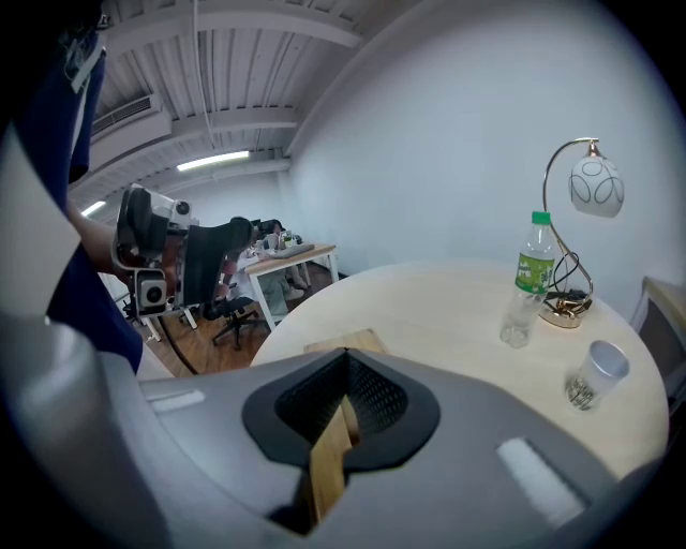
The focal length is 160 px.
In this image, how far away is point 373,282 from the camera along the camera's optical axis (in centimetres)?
56.5

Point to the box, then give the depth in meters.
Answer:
(368, 341), 0.231 meters

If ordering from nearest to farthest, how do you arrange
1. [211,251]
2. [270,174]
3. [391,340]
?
1. [211,251]
2. [391,340]
3. [270,174]

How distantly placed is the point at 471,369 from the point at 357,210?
64.74 inches

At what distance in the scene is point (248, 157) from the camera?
7.600ft

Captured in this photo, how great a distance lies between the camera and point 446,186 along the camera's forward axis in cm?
90.1

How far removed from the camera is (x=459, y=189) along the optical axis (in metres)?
0.842

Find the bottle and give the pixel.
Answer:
(526, 282)

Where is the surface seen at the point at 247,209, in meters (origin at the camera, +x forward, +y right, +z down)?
(2.680, -1.821, -1.180)

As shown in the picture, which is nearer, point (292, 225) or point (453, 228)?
point (453, 228)

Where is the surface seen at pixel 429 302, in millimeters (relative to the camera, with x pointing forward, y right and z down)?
(407, 232, 83)

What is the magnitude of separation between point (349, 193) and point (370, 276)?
4.347 ft

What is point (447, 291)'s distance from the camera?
1.450 feet

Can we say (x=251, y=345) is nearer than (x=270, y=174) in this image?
Yes

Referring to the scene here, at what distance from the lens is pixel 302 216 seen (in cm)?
267.7

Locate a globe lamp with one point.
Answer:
(593, 183)

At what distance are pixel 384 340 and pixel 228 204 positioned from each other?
3400mm

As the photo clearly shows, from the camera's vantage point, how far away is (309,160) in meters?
2.001

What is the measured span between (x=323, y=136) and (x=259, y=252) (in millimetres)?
1563

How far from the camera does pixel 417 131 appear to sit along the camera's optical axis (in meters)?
0.876
